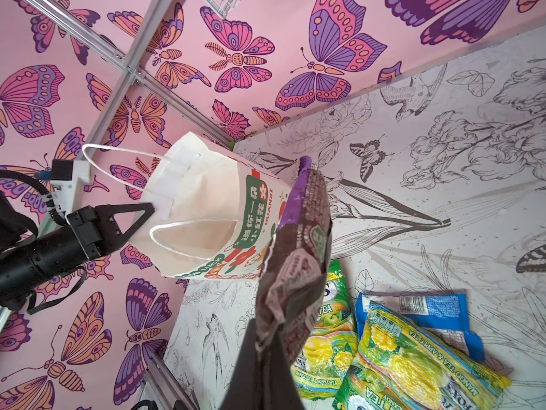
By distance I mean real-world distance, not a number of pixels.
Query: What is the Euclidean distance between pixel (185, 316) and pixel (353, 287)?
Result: 517 mm
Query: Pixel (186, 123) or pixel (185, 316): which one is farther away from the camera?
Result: pixel (186, 123)
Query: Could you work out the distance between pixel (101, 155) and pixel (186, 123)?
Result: 289 mm
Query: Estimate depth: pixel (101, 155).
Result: 626 mm
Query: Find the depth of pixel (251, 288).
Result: 535 mm
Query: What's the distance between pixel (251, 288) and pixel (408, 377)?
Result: 335 mm
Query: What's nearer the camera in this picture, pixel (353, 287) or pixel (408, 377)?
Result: pixel (408, 377)
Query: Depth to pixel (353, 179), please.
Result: 459 mm
